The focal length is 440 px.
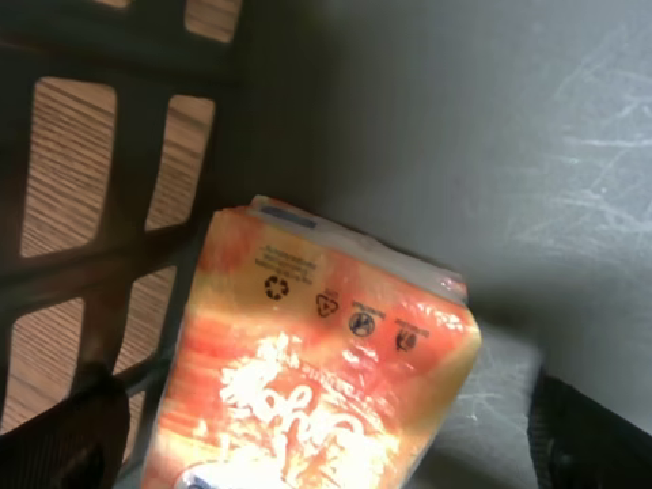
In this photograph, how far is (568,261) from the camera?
0.089 meters

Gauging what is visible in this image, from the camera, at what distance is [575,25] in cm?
7.9

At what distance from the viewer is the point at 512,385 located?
0.326 feet

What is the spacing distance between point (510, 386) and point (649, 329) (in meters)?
0.030

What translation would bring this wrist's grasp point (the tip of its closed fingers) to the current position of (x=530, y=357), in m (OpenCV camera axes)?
(0.046, -0.009, 0.001)

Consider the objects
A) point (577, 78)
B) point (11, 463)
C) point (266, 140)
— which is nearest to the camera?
point (11, 463)

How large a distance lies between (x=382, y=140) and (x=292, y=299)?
40mm

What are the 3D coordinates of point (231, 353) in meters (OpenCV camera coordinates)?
(-0.018, 0.021, 0.084)

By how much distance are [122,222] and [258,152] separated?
1.43 inches

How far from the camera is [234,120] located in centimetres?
9.6

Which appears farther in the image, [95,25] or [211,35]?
[211,35]

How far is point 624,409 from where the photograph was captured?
93mm

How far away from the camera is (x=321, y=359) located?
8.0 centimetres

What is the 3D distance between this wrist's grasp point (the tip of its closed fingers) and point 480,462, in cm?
4.5

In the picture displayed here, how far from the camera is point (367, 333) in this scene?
7.8cm

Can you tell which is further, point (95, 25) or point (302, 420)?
point (302, 420)

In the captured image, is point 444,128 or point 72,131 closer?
point 72,131

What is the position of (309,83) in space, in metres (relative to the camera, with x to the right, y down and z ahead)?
(-0.004, -0.035, 0.096)

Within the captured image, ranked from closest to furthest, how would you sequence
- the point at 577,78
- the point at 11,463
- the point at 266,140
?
the point at 11,463, the point at 577,78, the point at 266,140

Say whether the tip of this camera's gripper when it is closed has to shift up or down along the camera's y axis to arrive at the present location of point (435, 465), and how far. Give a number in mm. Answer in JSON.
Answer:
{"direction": "down", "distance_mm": 22}

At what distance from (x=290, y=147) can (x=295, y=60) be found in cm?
1.9

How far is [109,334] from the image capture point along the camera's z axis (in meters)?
0.085

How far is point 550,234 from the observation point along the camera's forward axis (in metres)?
0.089

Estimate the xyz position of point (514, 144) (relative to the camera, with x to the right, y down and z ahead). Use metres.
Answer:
(0.037, -0.020, 0.087)

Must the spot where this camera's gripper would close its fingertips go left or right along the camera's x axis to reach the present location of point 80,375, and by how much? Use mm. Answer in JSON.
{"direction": "left", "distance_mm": 45}

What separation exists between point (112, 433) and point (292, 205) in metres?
0.060

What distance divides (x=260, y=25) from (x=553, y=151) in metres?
0.066
